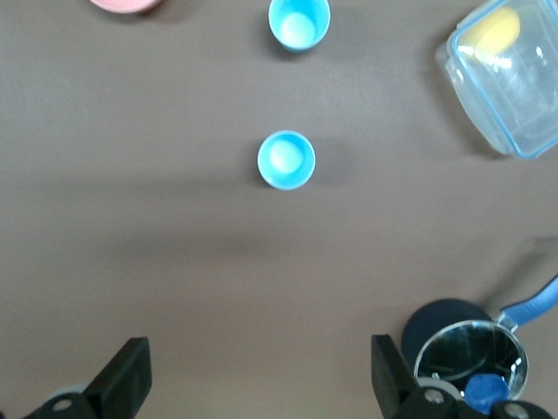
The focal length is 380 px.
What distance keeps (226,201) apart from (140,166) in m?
0.145

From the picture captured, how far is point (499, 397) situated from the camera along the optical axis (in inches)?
20.84

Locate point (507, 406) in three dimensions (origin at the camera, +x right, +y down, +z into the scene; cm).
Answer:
(6.0, 5.2, 9.7)

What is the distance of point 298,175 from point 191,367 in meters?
0.391

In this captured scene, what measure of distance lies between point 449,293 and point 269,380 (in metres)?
0.346

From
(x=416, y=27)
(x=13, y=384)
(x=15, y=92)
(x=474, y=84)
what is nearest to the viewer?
(x=474, y=84)

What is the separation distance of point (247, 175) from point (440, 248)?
1.098 ft

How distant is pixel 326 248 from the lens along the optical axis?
0.612 metres

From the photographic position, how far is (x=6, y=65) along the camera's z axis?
0.562 metres

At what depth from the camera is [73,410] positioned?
0.103 m

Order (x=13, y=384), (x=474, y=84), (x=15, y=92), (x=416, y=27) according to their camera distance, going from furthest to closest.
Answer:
(x=13, y=384)
(x=15, y=92)
(x=416, y=27)
(x=474, y=84)

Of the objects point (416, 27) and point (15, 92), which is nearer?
point (416, 27)

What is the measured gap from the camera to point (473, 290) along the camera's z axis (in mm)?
621

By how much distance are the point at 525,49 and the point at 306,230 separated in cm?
40.0

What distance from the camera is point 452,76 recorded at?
52.0cm

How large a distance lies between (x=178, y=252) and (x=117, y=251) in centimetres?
10.1

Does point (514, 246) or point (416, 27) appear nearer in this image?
point (416, 27)

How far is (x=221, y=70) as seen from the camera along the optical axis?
1.826ft

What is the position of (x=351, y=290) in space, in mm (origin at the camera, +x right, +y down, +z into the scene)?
(121, 134, 627)

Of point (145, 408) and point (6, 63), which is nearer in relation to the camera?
point (6, 63)

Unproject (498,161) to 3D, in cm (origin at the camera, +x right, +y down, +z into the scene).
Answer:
(34.1, -7.4, 57.3)

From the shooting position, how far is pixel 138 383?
141mm

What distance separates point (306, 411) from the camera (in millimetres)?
681
